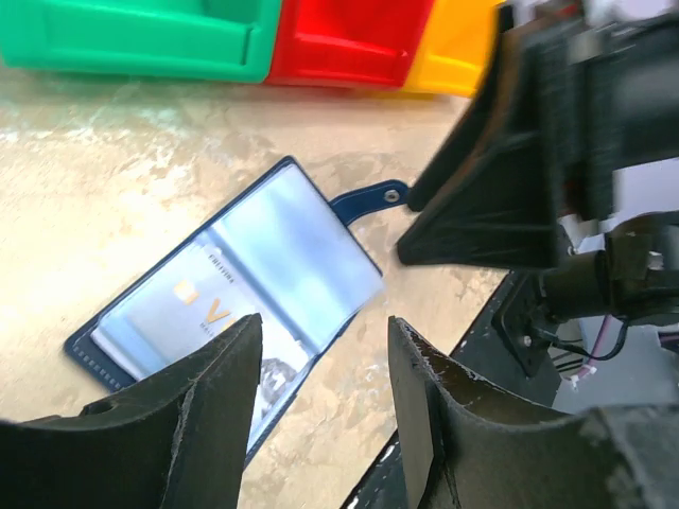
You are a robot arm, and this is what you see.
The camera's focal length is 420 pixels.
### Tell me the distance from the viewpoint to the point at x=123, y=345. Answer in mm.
Roughly 181 mm.

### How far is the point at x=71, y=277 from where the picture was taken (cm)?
Estimated at 18.0 cm.

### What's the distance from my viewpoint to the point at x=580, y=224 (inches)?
About 7.1 in.

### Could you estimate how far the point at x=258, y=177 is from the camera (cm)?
25.2 cm from the camera.

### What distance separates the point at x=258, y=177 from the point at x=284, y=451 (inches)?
They're about 6.2 in apart.

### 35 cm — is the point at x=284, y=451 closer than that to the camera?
yes

